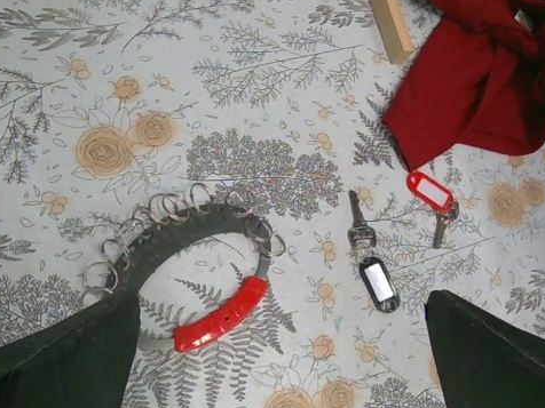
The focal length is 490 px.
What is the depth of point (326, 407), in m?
0.37
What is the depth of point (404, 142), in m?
0.44
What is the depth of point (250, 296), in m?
0.36
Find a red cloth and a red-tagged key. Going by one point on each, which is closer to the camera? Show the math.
Red cloth: at (484, 84), depth ≈ 49.1 cm
Red-tagged key: at (427, 188), depth ≈ 44.6 cm
Compare the depths: 44.6 < 49.1
Closer to the camera: red-tagged key
